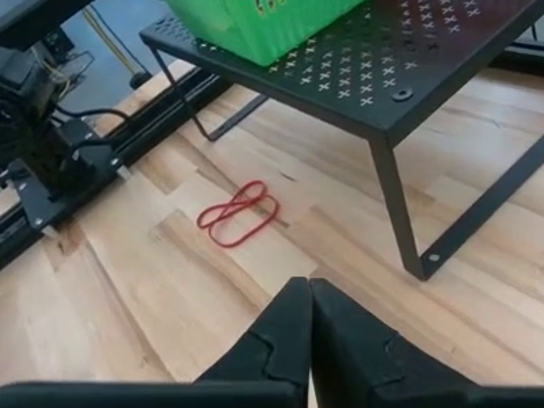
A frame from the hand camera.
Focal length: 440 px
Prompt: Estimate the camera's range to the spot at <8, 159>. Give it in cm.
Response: 46.9cm

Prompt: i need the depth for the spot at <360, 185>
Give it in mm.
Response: 372mm

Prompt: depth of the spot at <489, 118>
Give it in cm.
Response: 36.7cm

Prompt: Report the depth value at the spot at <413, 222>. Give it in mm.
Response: 325mm

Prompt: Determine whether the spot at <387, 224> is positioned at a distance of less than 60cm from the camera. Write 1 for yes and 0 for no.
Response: 1

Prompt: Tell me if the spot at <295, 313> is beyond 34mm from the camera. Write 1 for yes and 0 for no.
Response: 1

